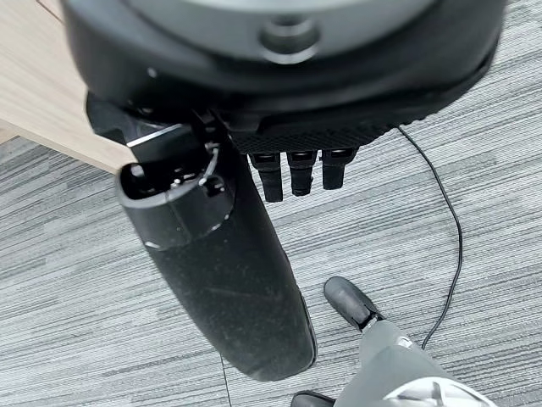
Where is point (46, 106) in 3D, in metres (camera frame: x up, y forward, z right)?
(0.183, 0.447, -0.392)

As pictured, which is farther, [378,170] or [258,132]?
[378,170]

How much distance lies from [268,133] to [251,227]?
0.023 m

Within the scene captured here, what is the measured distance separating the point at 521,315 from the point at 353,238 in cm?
35.3

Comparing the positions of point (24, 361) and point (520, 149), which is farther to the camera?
point (24, 361)

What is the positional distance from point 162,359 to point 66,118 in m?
0.591

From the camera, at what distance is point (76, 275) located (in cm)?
74.3

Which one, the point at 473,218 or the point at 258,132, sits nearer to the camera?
the point at 258,132

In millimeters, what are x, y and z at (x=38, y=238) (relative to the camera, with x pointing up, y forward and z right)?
(-85, 800, -723)

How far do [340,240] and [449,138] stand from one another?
1.116 ft

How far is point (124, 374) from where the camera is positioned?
671 mm

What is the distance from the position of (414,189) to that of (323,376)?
0.467 m

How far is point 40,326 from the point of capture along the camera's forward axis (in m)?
0.739

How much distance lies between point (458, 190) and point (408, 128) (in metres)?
0.180

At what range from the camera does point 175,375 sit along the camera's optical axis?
25.41 inches

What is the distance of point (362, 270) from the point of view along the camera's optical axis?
585 millimetres

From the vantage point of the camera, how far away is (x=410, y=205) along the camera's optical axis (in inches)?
23.07

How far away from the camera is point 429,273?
21.94 inches

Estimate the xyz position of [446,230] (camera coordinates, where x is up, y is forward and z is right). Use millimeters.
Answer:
(-41, 564, 387)

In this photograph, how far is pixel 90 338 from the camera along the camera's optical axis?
0.700 metres

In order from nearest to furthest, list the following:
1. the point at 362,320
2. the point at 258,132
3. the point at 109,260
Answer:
1. the point at 258,132
2. the point at 362,320
3. the point at 109,260

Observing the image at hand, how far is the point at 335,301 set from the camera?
1.878 feet

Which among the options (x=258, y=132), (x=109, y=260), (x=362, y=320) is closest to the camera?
(x=258, y=132)
